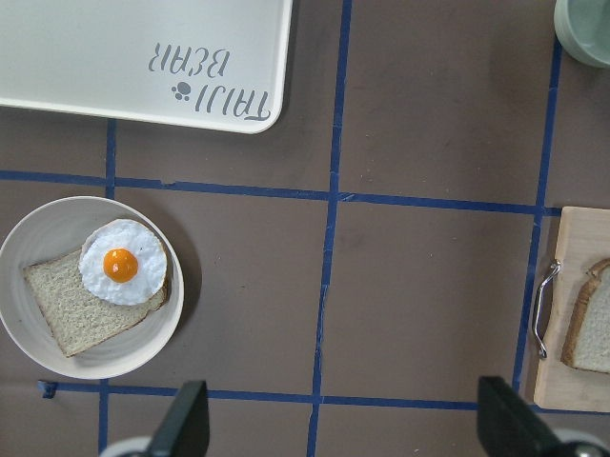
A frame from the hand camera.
What's the approach distance from the fingertips to the fried egg? No need to be exact. Reply in plain English. 289 millimeters forward.
What's the approach distance from the fingertips to the bread at (81, 319)? No need to be exact. Reply in plain English. 298 millimeters forward.
How far should you strafe to line up with the fried egg? No need to be exact. Reply in plain English. That's 200 millimeters to the left.
